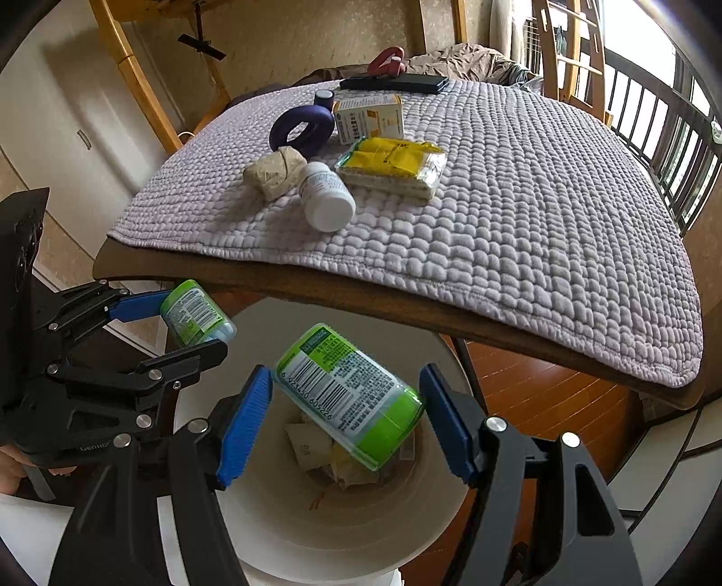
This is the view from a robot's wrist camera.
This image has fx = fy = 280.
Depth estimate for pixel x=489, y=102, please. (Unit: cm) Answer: Approximately 27.1 centimeters.
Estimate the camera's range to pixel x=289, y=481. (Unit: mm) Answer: The camera is 305 millimeters from pixel x=289, y=481.
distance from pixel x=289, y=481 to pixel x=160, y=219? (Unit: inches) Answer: The distance is about 14.2 inches.
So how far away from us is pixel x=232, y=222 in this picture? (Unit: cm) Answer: About 21.6 centimeters from the camera.
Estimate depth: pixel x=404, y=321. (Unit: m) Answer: About 0.152 meters.
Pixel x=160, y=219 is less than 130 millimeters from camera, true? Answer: No
